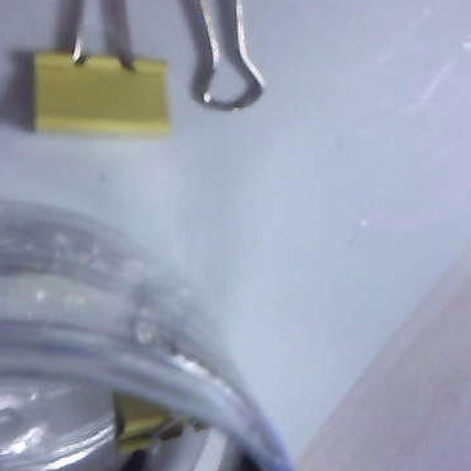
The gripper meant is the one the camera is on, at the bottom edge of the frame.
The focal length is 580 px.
For the fingertips to be even with the yellow clip at 142,418, the arm must advance 33mm.
The lateral move that lines the hand up with the yellow clip at 142,418 is 17mm left.
